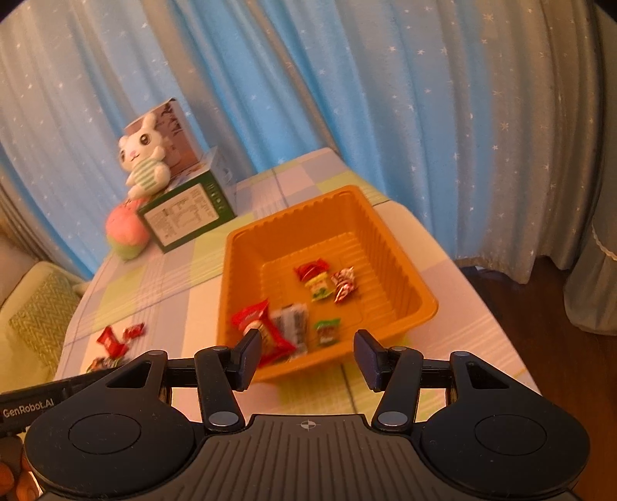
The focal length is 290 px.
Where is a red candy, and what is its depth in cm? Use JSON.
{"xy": [309, 269], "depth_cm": 39.4}
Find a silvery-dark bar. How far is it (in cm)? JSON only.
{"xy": [293, 323], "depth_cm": 32.5}
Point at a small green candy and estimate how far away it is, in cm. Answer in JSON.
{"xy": [327, 330], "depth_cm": 31.4}
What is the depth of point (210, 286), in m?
0.474
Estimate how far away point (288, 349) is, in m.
0.293
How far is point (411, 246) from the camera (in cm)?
38.2
